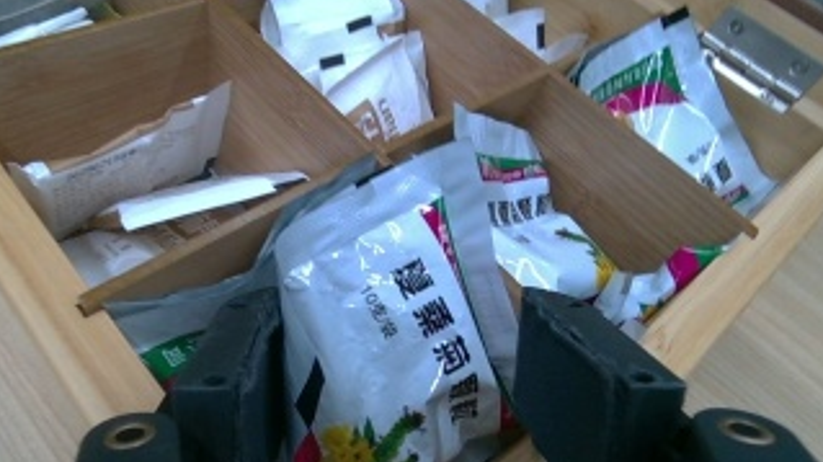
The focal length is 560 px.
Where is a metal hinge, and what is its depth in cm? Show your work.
Position in the image: (762, 52)
Endpoints: (709, 27), (806, 92)
Span in the image = sqrt((806 - 709)^2 + (92 - 27)^2) = 117 px
Actual span: about 3.8 cm
Distance = focal length * actual span / span in the image = 560 * 3.8 / 117 = 18.2 cm
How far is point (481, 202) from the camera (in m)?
0.119
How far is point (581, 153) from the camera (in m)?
0.166
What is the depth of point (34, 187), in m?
0.134
